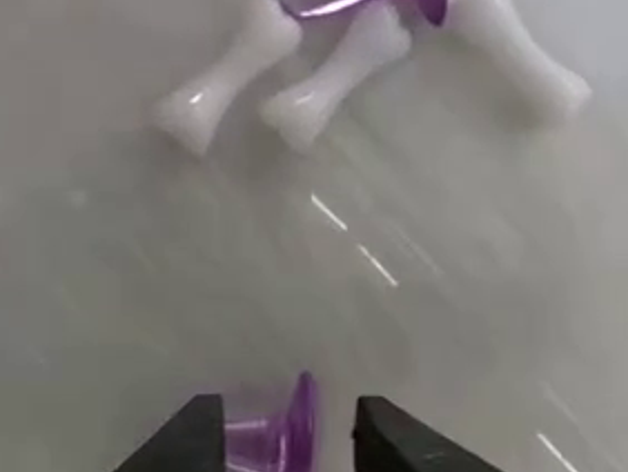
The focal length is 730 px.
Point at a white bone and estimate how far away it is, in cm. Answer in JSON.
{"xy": [192, 107], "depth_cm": 11.1}
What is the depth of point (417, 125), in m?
0.115
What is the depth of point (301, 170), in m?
0.114
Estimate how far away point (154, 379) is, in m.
0.117
